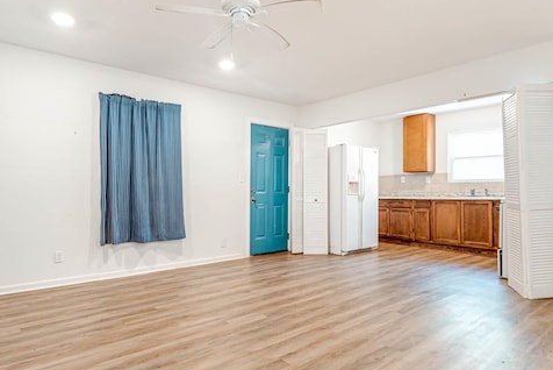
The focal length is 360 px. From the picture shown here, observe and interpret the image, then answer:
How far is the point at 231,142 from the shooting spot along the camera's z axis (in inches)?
214

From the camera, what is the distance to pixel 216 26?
326cm

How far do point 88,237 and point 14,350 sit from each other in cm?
189

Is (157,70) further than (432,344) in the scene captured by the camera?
Yes

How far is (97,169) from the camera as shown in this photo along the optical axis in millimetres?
4131

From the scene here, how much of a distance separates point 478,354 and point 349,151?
4091 millimetres

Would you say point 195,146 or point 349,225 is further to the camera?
point 349,225

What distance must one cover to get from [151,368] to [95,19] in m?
2.85

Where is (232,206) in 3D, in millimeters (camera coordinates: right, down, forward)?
(-665, 324, 5430)

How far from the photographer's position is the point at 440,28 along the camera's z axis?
3387mm

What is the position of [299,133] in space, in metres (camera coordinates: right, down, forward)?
(0.38, -0.88, 6.23)

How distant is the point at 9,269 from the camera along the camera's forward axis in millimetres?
3532

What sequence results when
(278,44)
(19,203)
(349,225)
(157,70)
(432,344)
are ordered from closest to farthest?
(432,344) → (278,44) → (19,203) → (157,70) → (349,225)

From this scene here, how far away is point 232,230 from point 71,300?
2.49 meters

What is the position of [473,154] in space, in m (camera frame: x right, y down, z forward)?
(3.72, -0.58, 7.06)

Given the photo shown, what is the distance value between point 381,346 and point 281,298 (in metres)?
1.23

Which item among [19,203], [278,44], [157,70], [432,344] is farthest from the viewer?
[157,70]

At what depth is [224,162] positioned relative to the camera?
17.6 ft

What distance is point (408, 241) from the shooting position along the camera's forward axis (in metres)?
7.14

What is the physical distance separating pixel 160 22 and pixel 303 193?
3666 millimetres

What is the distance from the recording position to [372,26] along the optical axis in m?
3.32

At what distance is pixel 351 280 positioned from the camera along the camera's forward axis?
4180 mm

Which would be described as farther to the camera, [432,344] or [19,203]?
[19,203]
